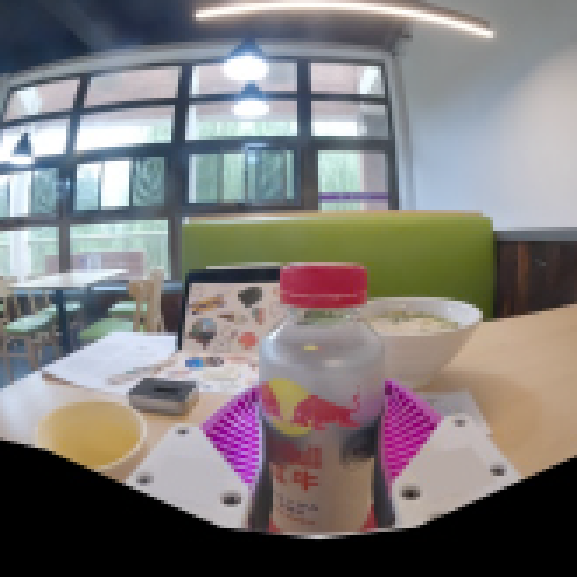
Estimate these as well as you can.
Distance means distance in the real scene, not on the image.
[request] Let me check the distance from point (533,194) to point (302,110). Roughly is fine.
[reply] 2.5 m
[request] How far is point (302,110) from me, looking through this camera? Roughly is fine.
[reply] 2.9 m
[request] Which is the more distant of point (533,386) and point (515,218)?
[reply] Point (515,218)
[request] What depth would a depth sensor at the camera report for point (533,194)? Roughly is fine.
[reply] 1.3 m
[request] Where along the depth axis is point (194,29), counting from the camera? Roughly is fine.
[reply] 2.2 m
